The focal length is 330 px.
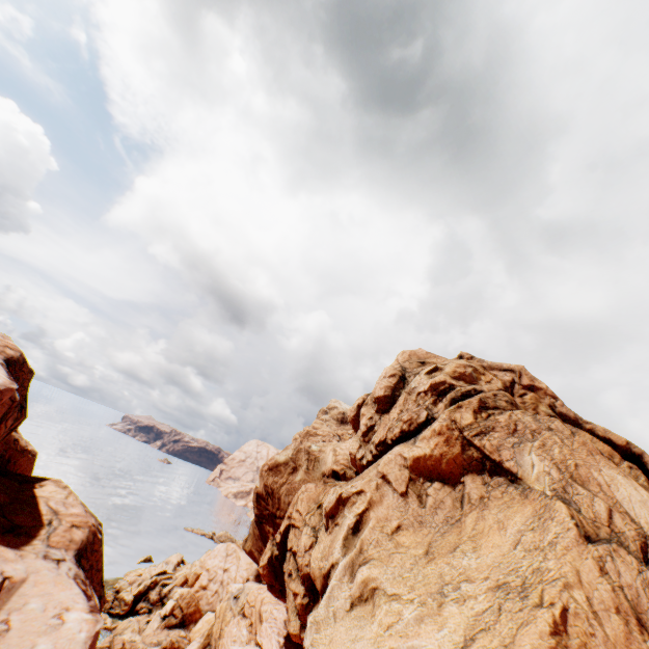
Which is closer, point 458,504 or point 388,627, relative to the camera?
point 388,627

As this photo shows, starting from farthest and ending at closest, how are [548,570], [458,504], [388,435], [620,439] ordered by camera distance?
[620,439], [388,435], [458,504], [548,570]

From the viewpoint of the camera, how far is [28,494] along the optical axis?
2253cm

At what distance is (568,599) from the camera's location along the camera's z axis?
1357cm

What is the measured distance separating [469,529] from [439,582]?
11.9 ft

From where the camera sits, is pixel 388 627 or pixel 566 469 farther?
pixel 566 469

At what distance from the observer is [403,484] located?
2017 centimetres

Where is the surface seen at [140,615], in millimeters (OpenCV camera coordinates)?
(-22422, 35858, 40605)

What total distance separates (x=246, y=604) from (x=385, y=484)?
2286cm

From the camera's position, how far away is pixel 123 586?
135ft

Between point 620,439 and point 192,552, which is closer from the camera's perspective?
point 620,439

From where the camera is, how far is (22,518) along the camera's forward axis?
2038 centimetres

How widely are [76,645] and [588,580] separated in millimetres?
23625

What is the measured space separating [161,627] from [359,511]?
3467 cm

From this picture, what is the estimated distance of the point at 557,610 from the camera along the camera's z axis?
13191mm

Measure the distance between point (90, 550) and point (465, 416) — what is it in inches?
1041

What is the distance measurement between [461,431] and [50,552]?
84.8 feet

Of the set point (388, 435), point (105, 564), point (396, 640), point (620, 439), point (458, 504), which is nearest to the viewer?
point (396, 640)

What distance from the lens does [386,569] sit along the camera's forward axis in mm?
16103

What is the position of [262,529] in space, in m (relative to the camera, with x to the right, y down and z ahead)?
(-6.89, 23.08, 36.98)

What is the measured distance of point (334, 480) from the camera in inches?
1093

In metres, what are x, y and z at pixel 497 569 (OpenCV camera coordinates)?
(8.03, 11.42, 15.23)

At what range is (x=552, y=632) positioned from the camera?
12584 mm
